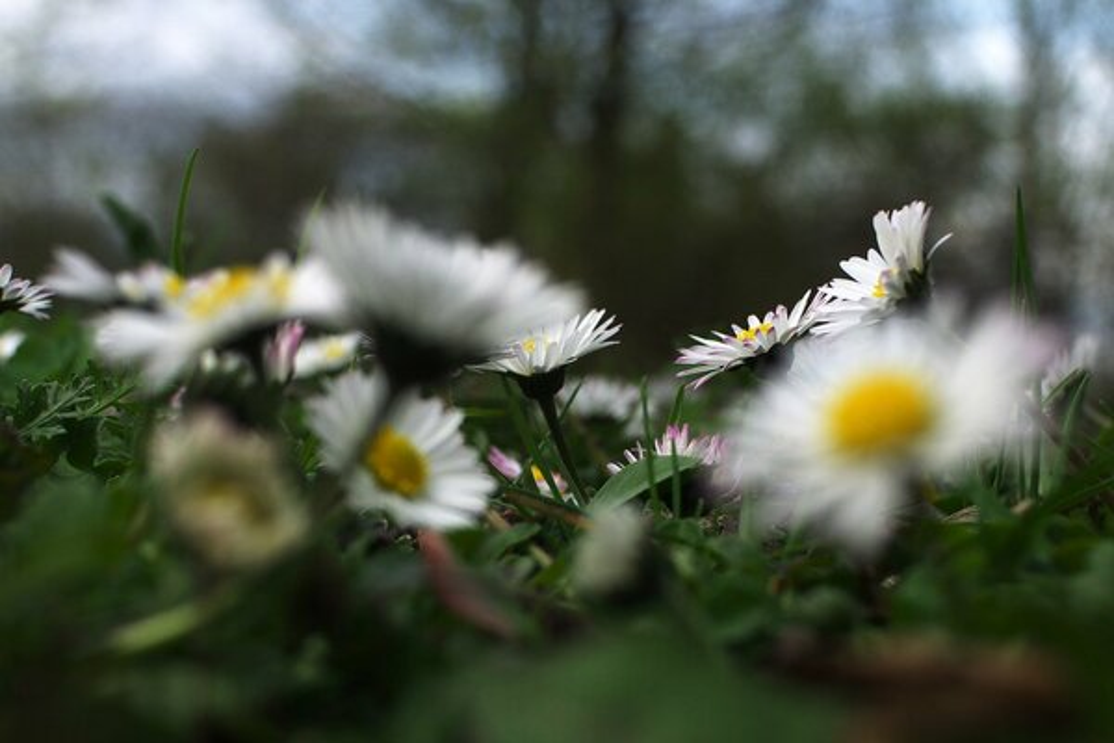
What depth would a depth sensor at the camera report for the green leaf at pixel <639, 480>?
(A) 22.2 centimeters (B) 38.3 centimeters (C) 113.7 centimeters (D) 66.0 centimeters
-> A
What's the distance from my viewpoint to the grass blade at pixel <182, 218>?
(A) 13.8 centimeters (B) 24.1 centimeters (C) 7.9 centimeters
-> B
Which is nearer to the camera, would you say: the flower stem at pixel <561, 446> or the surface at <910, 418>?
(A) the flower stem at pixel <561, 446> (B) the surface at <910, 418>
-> B
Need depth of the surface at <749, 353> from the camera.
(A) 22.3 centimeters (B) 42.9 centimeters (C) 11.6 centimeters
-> A
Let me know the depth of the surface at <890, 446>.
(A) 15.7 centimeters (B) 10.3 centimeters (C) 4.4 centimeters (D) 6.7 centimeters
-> A
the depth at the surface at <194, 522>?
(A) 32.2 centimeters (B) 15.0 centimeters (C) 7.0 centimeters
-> B
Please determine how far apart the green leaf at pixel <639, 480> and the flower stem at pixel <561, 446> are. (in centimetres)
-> 1.4 centimeters.
